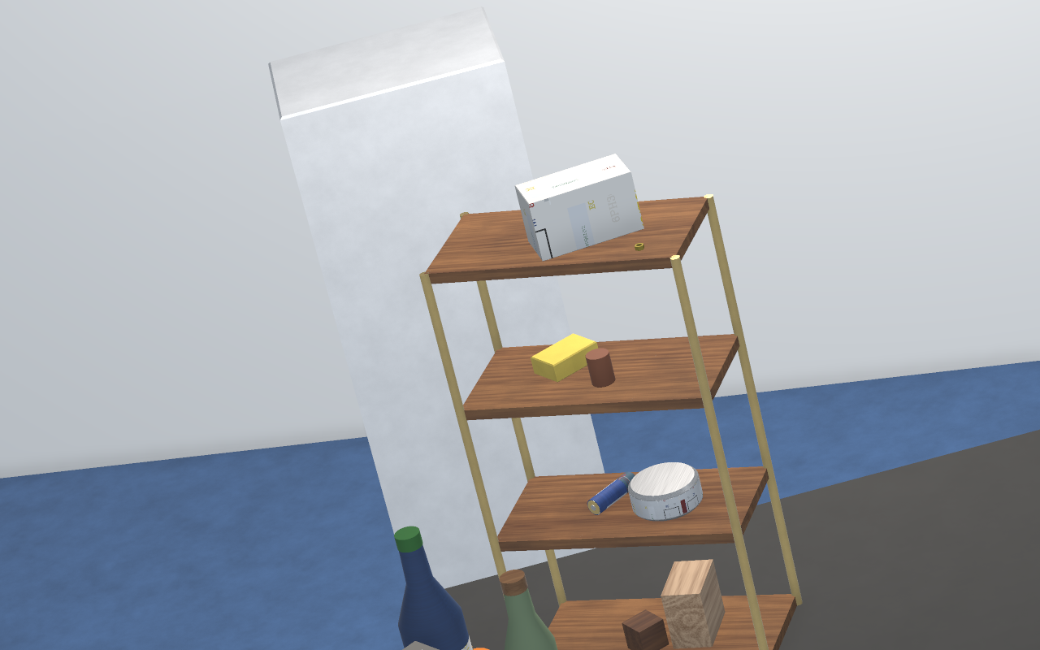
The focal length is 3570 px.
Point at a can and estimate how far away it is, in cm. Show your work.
Position in the image: (665, 491)
Endpoints: (630, 500), (699, 483)
Apparent span = √((699 − 630)² + (500 − 483)²) = 71 px
Real span ≈ 8.4 cm
Depth = focal length × real span ÷ apparent span = 3570 × 8.4 ÷ 71 = 422.4 cm
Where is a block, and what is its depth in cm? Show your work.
Position in the image: (645, 632)
Endpoints: (625, 636), (664, 626)
Apparent span = √((664 − 625)² + (636 − 626)²) = 40 px
Real span ≈ 4.9 cm
Depth = focal length × real span ÷ apparent span = 3570 × 4.9 ÷ 40 = 437.3 cm
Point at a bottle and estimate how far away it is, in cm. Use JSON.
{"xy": [426, 600], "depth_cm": 408.5}
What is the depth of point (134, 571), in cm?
654.1
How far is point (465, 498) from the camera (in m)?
5.828
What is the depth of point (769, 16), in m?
6.263
